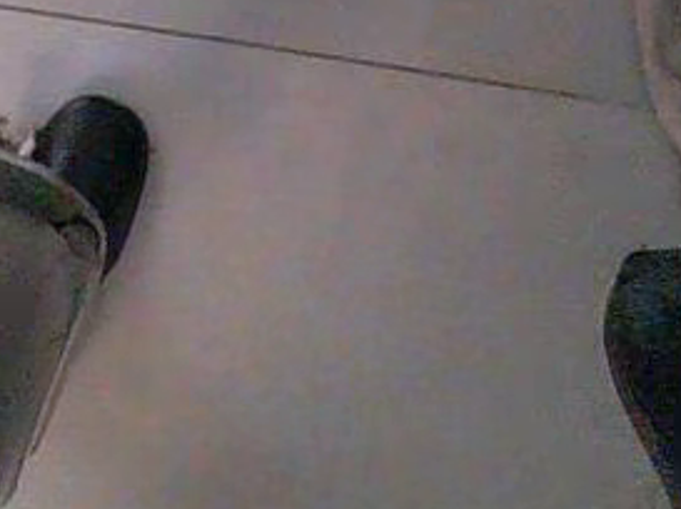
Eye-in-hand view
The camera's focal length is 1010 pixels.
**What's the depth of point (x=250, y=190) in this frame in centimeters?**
61.1 cm

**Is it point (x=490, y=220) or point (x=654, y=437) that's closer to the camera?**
point (x=654, y=437)

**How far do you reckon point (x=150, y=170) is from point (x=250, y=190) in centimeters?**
6.2 cm

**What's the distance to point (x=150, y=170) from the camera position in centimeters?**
60.0 cm

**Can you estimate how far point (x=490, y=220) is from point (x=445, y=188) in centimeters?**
3.5 cm

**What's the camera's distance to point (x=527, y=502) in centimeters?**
68.9 cm

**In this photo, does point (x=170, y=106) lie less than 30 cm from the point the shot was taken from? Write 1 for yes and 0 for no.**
0

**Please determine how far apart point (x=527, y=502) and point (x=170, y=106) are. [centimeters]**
34.5 cm

